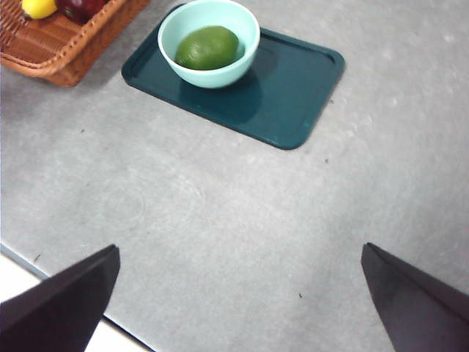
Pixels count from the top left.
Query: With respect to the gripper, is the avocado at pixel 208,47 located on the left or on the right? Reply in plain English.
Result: left
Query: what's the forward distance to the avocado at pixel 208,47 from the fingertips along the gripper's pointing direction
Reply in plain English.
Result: That'd be 12 inches.
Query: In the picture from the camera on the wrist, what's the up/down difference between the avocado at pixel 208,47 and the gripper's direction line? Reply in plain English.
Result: Around 3 inches up, I think.
